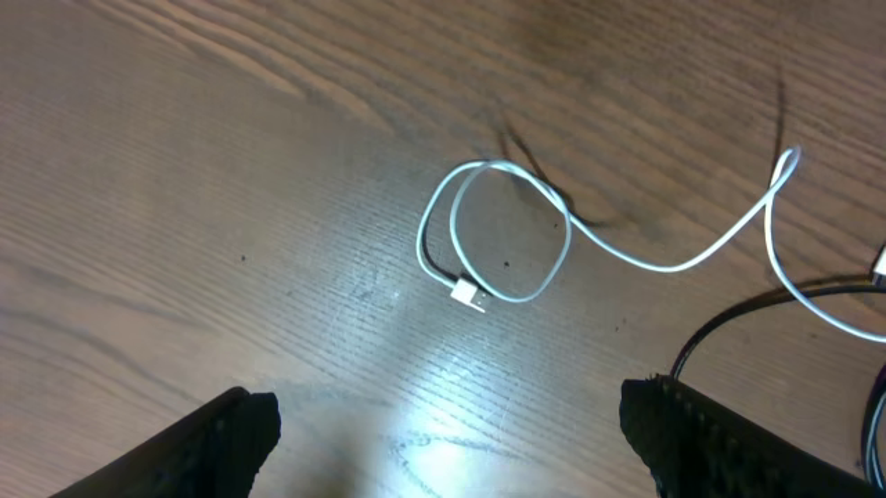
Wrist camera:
Q: Should you shift left or right to be lined up with the small USB plug @ 468,295?
A: right
Q: How far ahead of the fingertips, along the gripper's axis, is the small USB plug @ 468,295?
A: about 17.8 cm
